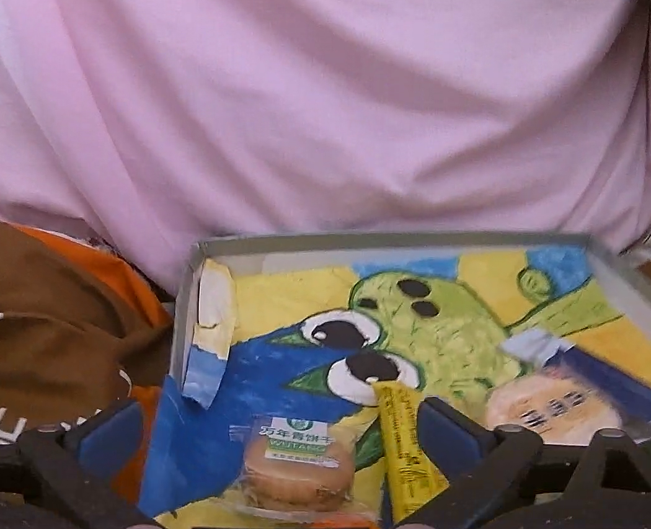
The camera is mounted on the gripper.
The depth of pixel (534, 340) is 12 inches.
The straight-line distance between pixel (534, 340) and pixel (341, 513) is 8 inches.
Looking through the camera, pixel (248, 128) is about 12 inches away.
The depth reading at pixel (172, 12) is 11 inches.
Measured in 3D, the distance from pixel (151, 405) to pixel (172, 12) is 10 inches.
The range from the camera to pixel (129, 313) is 10 inches.
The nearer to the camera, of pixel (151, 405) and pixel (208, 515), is pixel (208, 515).
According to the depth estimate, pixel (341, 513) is 6 inches from the camera.
